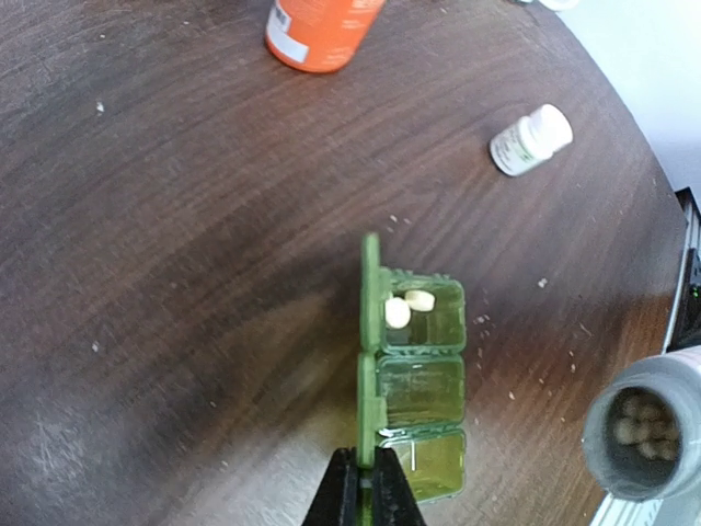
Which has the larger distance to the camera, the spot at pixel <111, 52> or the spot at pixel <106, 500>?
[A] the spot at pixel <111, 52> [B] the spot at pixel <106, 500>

[A]

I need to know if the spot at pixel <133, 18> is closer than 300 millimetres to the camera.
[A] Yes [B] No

[A]

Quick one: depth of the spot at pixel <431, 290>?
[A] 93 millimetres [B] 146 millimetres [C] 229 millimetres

[B]

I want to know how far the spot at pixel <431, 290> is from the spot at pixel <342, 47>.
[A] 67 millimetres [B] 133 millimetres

[B]

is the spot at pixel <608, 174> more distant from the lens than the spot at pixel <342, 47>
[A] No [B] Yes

[B]

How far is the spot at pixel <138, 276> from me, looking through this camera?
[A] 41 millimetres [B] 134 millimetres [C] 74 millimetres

[B]

